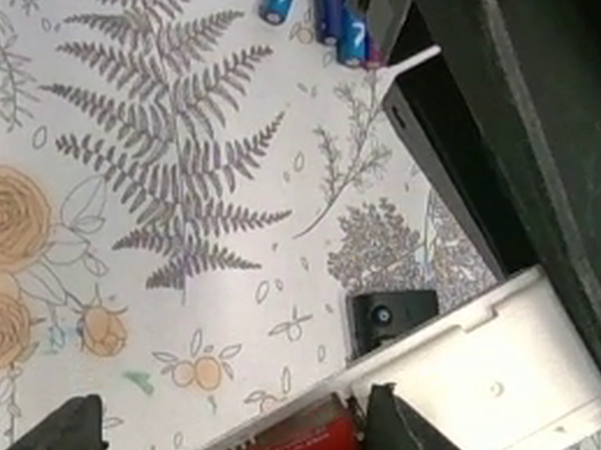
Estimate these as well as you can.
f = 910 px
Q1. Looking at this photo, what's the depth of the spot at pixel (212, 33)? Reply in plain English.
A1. The spot at pixel (212, 33) appears at a camera distance of 38.7 cm.

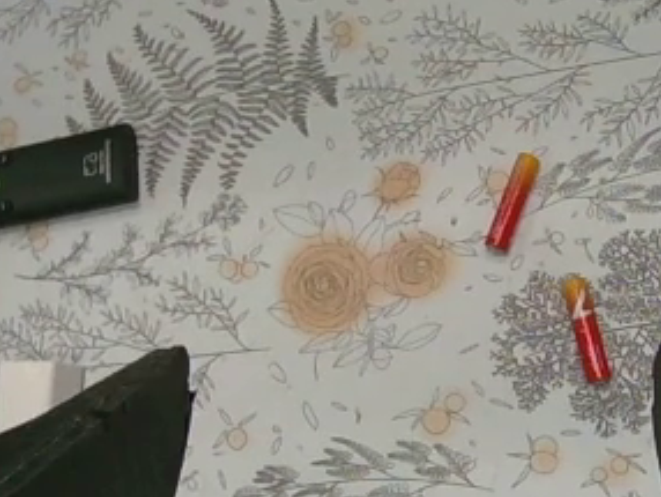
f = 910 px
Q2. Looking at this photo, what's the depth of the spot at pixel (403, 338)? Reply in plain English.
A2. The spot at pixel (403, 338) appears at a camera distance of 39.2 cm.

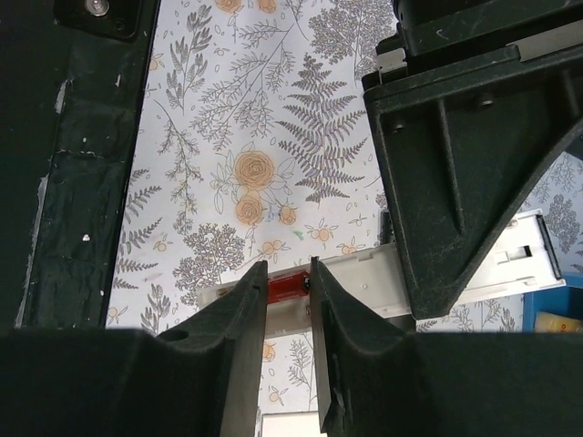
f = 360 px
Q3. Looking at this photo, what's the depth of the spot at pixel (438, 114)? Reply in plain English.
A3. The spot at pixel (438, 114) appears at a camera distance of 11.9 cm.

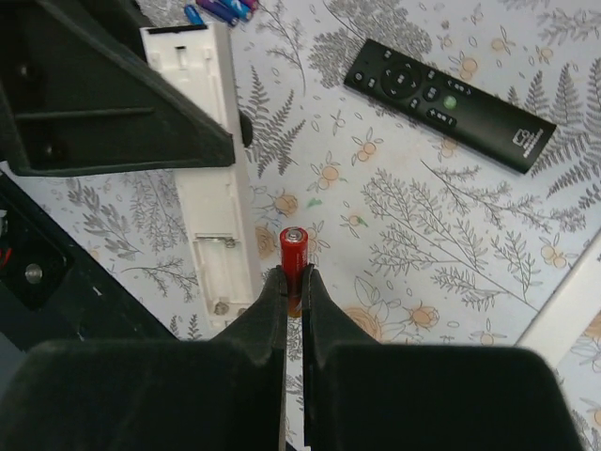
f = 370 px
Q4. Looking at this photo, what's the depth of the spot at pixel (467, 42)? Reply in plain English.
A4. The spot at pixel (467, 42) appears at a camera distance of 27.7 cm.

